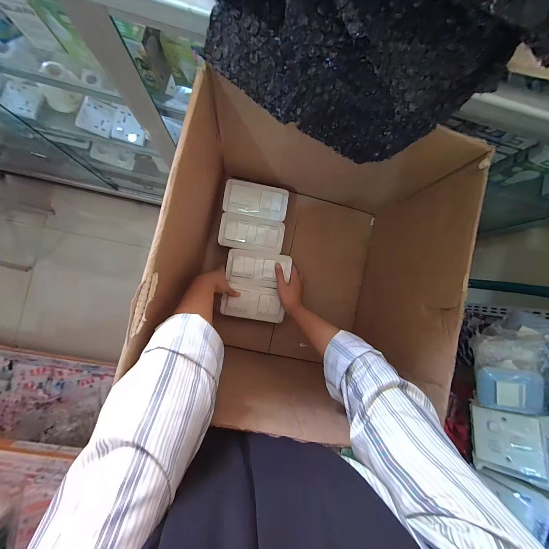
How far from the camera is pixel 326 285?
2.308 ft

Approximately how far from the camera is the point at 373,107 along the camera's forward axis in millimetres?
336

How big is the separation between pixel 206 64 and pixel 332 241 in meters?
0.474

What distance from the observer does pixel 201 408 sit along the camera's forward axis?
247 mm

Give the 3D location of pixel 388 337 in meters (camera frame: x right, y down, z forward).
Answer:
(0.234, 0.128, 0.509)

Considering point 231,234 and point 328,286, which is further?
point 328,286

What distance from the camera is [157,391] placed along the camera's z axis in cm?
23.0

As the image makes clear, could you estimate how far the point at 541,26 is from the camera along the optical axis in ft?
0.817

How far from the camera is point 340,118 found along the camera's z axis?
0.360m

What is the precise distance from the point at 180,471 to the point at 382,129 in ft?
1.535

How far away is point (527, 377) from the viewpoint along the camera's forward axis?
1.295ft

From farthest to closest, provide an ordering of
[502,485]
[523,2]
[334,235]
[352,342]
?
[334,235] > [502,485] > [352,342] > [523,2]

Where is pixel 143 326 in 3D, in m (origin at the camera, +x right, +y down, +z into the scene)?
(-0.157, 0.062, 0.300)

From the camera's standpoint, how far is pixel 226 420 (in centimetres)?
31.1

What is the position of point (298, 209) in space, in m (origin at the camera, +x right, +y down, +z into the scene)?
(0.064, -0.172, 0.657)

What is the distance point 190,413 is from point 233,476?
0.065 meters

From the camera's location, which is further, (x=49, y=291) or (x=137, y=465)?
(x=49, y=291)

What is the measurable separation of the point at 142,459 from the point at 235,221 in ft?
1.566

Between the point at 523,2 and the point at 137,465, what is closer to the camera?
the point at 137,465

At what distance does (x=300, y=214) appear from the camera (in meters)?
0.660

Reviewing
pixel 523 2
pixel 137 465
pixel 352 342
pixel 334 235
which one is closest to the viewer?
pixel 137 465

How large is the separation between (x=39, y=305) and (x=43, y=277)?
6.06 inches

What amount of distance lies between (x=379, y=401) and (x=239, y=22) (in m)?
0.468
